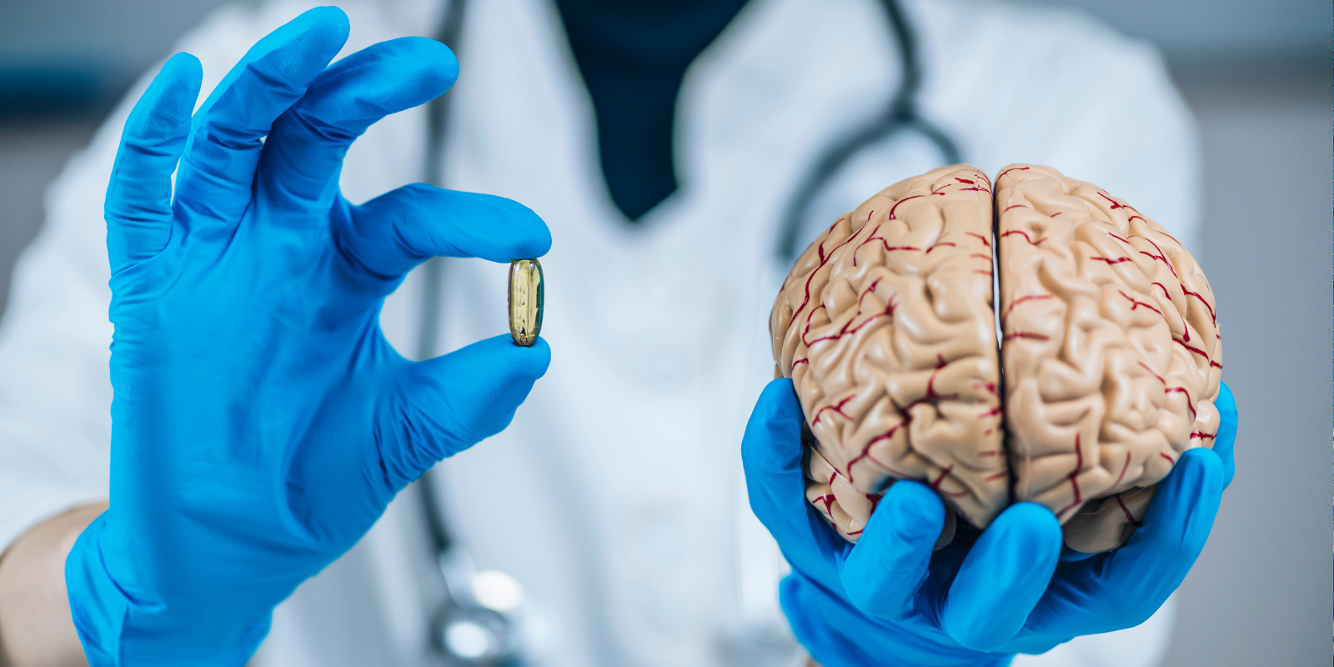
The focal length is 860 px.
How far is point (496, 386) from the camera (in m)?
0.282
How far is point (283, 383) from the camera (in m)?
0.295
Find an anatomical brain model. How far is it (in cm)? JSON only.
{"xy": [1054, 353], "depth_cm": 22.1}
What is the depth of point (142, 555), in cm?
26.8
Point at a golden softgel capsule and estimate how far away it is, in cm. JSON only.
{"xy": [524, 300], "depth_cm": 27.3}
